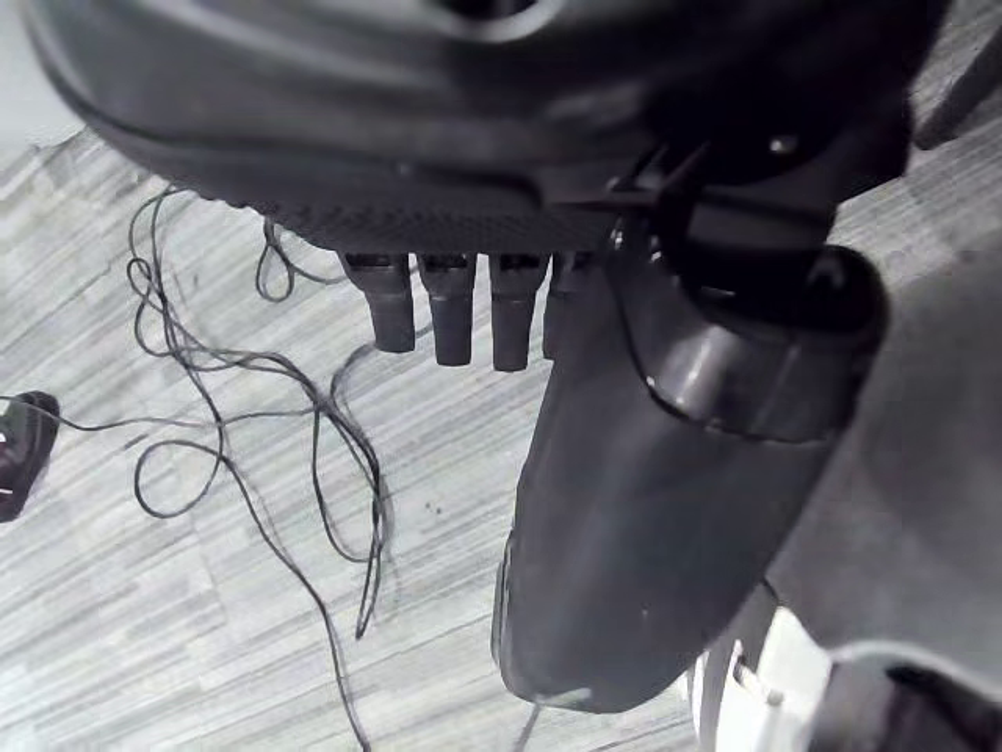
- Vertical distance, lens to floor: 60.0 cm
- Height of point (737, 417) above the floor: 52.8 cm
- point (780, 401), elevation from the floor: 52.8 cm
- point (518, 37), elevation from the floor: 56.0 cm
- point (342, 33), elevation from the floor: 56.6 cm
